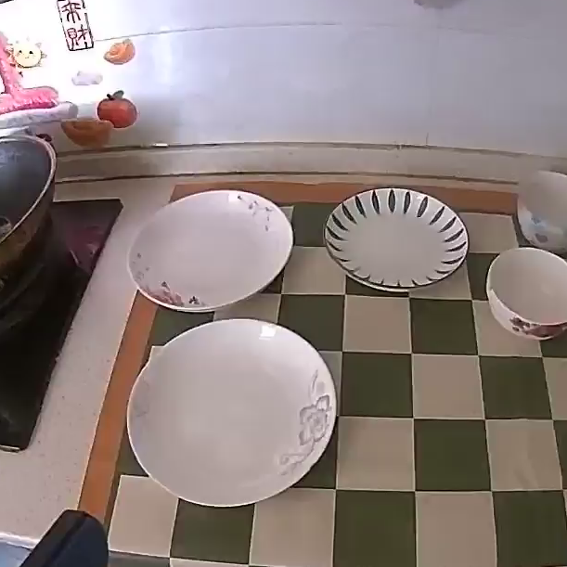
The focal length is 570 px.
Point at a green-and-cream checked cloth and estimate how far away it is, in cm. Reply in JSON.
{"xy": [520, 423], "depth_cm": 56.0}
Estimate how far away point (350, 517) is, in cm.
50.6
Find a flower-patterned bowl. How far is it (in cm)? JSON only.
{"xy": [536, 293], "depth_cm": 63.6}
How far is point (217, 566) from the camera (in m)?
0.478
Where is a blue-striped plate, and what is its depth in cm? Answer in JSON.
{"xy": [394, 239], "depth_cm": 71.2}
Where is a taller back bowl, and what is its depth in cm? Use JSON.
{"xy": [557, 210], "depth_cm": 70.7}
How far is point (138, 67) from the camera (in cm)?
65.7
